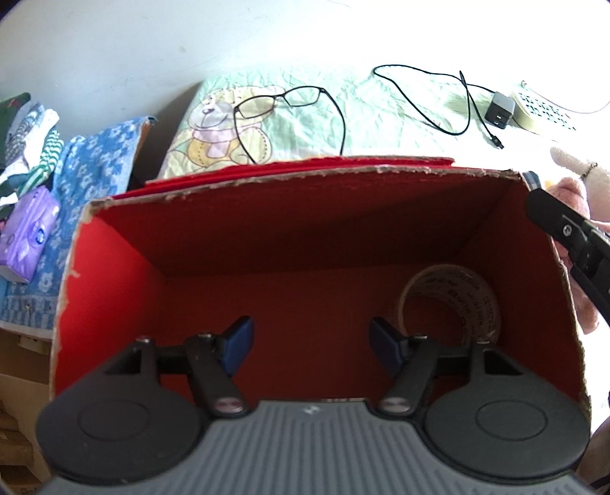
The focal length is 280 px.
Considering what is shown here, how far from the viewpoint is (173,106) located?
505mm

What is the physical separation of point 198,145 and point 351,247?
0.273 m

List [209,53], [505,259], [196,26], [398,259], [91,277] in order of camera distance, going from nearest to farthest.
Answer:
[91,277], [505,259], [398,259], [196,26], [209,53]

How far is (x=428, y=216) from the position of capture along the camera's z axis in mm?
190

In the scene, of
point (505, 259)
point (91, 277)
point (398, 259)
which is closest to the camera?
point (91, 277)

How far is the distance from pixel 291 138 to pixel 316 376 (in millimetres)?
283

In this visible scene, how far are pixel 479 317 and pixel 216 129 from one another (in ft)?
1.303

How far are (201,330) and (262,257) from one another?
0.089m

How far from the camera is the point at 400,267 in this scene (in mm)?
259

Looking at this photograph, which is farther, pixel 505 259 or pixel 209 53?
pixel 209 53

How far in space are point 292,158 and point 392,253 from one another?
174mm

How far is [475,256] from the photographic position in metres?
0.218

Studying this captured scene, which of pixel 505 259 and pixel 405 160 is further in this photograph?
pixel 505 259

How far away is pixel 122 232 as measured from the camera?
179 millimetres

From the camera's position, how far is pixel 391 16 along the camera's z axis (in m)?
0.362

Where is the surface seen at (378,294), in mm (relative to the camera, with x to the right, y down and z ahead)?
(57, 37, 248)

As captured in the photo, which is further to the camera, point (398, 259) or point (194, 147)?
point (194, 147)

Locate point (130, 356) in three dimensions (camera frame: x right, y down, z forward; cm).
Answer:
(-6.2, 3.5, 7.7)

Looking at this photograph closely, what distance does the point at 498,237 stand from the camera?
182 millimetres

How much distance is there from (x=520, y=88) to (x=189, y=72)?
711 millimetres

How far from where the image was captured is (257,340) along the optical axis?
0.764 ft

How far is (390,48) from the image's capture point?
426 mm

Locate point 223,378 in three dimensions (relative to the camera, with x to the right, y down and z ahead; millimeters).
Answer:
(-25, 35, 71)
